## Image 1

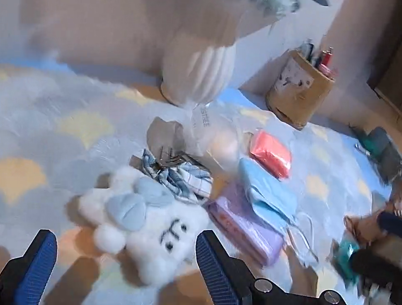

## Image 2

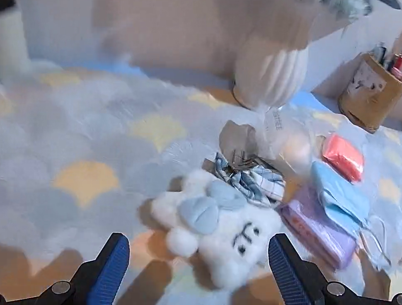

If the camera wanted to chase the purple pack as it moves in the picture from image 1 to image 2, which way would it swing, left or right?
right
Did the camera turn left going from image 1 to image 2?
yes
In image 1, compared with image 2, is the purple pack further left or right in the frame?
left
